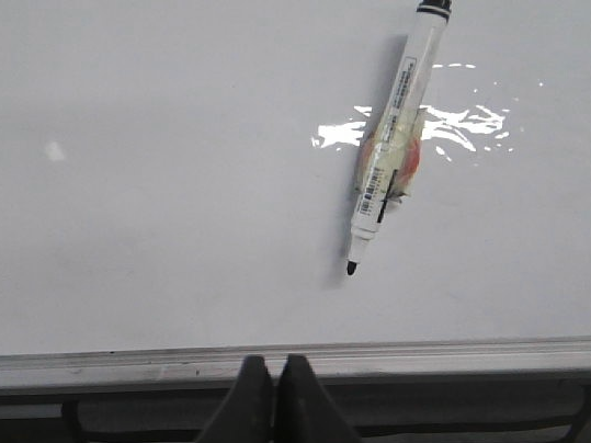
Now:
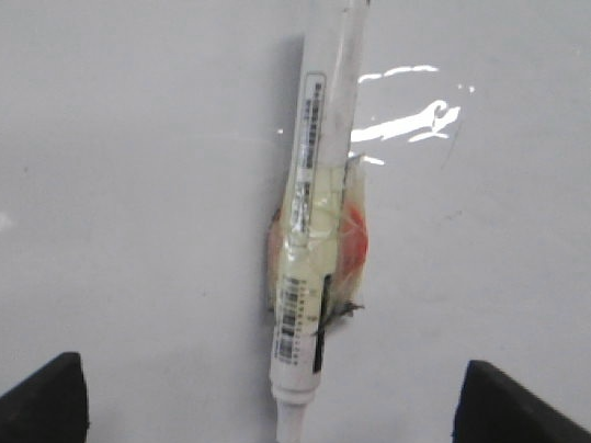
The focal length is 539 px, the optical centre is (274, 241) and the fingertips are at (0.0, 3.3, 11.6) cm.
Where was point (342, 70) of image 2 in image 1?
[426, 58]
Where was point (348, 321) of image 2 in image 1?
[397, 206]
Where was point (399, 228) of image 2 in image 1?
[438, 157]
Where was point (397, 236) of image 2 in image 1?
[436, 162]
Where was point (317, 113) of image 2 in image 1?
[408, 79]
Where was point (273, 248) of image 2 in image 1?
[365, 153]
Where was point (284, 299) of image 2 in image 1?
[369, 179]
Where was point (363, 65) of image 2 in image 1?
[436, 58]
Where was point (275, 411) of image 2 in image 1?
[349, 244]
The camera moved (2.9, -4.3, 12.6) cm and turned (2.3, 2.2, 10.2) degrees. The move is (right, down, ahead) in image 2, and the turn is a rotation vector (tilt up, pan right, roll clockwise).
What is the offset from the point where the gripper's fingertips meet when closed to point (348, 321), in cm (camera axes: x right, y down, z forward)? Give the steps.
In image 1: (397, 206)
Lens distortion: small
With the camera's turn undone = (397, 206) rotated by (-2.3, -2.2, -10.2) degrees = (369, 209)
Disparity in y = 209 - 321 = -112 px
Pixels from centre = 209 - 241 = -32 px
Depth = (focal length * move down - pixels from centre * move ahead) / disparity = (539 * (-4.3) - (-32) * 12.6) / (-112) = (-2317.7 - (-403.2)) / (-112) = -1914.5 / (-112) = 17.1 cm
Right of the camera = (x - centre x) * depth / focal length = (348 - 274) * 17.1 / 539 = 2.3 cm
Down from the camera = (y - centre y) * depth / focal length = (321 - 241) * 17.1 / 539 = 2.5 cm
Offset = (right, down, depth) - fingertips = (2.3, 2.5, 17.1) - (0.0, 3.3, 11.6) = (2.3, -0.8, 5.5) cm
Would the fingertips close on that exact spot? no
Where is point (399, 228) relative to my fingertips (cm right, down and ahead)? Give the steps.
In image 1: (438, 157)
Lens distortion: small
With the camera's turn undone = (438, 157) rotated by (-2.3, -2.2, -10.2) degrees = (400, 154)
Disparity in y = 154 - 228 = -74 px
Pixels from centre = 154 - 241 = -87 px
Depth = (focal length * move down - pixels from centre * move ahead) / disparity = (539 * (-4.3) - (-87) * 12.6) / (-74) = (-2317.7 - (-1096.2)) / (-74) = -1221.5 / (-74) = 16.5 cm
Right of the camera = (x - centre x) * depth / focal length = (399 - 274) * 16.5 / 539 = 3.8 cm
Down from the camera = (y - centre y) * depth / focal length = (228 - 241) * 16.5 / 539 = -0.4 cm
Offset = (right, down, depth) - fingertips = (3.8, -0.4, 16.5) - (0.0, 3.3, 11.6) = (3.8, -3.7, 4.9) cm
Would the fingertips close on that exact spot? no
